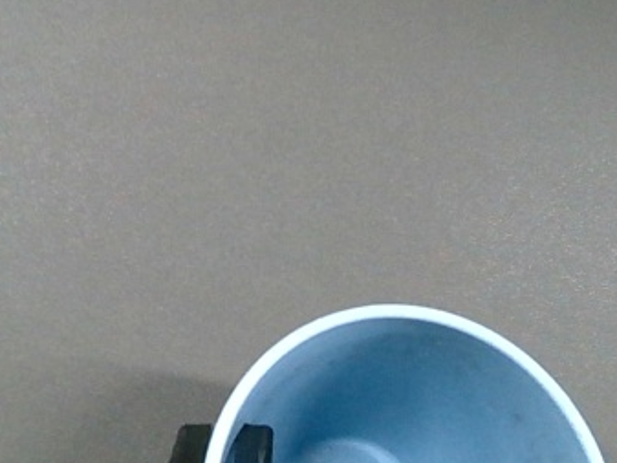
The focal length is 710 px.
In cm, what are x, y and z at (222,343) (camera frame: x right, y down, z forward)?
(-2.9, 3.8, 23.9)

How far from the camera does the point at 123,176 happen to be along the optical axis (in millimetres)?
245

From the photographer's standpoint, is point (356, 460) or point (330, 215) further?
point (330, 215)

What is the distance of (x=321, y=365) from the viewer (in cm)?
17.1

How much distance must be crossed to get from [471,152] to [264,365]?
5.60 inches

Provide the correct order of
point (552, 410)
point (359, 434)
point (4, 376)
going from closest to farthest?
1. point (552, 410)
2. point (359, 434)
3. point (4, 376)

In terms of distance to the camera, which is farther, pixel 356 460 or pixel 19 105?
pixel 19 105

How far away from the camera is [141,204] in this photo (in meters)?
0.244

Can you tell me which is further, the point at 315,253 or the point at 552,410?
the point at 315,253

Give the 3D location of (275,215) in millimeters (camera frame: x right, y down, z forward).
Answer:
(-12, -6, 249)

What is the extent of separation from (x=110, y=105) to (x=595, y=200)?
0.179 meters

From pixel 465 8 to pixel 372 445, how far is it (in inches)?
6.49

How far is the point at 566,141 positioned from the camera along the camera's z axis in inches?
10.49

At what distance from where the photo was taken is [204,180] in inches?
9.75

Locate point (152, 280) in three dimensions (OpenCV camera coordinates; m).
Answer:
(-0.053, 0.017, 0.240)

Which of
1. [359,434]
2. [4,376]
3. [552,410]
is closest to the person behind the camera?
[552,410]

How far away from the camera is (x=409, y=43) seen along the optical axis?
0.872 feet

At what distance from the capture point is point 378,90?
0.261m

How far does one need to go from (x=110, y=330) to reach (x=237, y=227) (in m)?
0.055

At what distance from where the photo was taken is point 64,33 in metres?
0.251

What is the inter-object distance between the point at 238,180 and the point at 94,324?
7.0 centimetres

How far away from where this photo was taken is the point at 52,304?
0.234 meters

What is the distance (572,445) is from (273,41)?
0.172 meters
